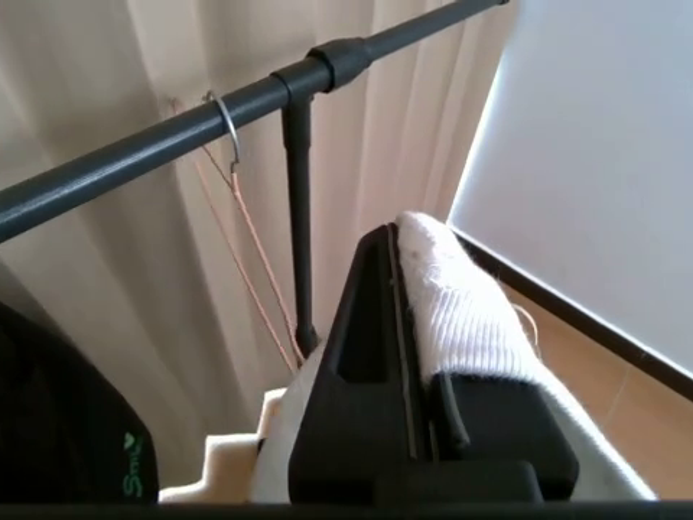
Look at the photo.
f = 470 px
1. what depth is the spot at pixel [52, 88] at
482mm
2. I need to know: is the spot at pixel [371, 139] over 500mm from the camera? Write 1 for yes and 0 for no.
1
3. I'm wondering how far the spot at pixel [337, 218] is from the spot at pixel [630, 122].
788mm
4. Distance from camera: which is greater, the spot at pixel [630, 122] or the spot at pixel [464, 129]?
the spot at pixel [464, 129]
